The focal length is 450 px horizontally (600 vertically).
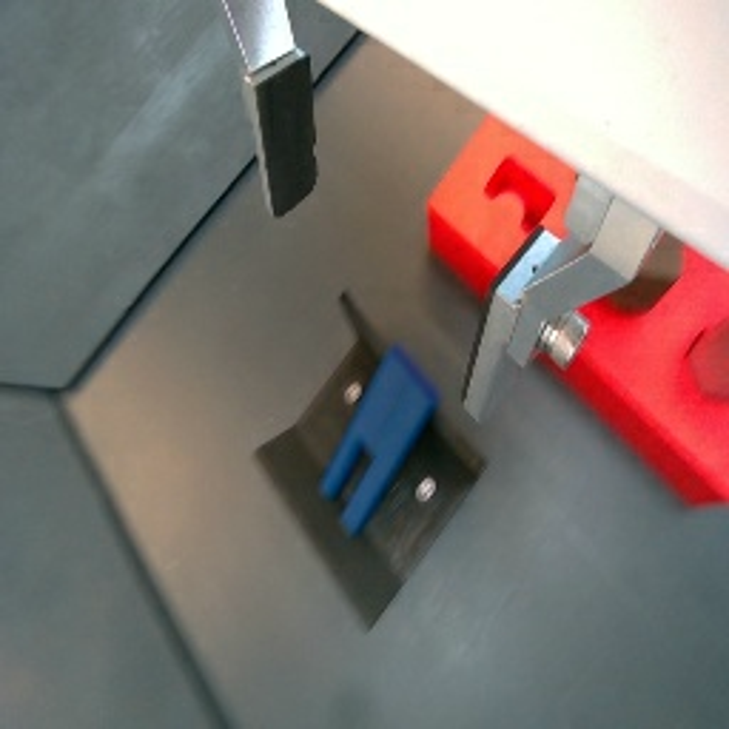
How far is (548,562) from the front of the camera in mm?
301

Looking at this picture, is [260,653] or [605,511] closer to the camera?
[605,511]

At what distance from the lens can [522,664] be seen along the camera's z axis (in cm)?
29.1

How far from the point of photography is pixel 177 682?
12.40 inches

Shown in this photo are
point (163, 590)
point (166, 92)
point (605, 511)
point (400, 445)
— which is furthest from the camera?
point (166, 92)

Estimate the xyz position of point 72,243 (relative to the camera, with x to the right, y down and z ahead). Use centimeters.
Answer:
(-23.9, -7.7, 37.2)

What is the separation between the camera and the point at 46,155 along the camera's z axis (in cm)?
35.3

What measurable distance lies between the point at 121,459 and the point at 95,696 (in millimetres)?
136

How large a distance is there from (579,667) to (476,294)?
0.20 m

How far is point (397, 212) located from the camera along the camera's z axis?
37.4 cm

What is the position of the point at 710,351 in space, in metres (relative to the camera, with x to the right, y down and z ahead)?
(0.194, -0.005, 0.241)

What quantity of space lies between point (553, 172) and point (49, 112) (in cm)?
38.4

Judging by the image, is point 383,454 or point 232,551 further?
point 232,551

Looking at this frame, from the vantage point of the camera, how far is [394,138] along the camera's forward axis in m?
0.39

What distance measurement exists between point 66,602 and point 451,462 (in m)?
0.29

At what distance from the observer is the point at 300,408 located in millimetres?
356

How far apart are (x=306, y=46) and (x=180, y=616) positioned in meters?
0.38

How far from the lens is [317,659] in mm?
316

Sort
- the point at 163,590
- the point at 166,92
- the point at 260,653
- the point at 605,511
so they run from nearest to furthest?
the point at 605,511 < the point at 260,653 < the point at 163,590 < the point at 166,92

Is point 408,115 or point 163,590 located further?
point 408,115

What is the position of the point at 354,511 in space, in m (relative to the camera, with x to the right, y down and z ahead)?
(-0.001, 0.075, 0.304)

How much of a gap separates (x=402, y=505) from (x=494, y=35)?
0.27 metres

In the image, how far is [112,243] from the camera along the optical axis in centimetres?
38.1
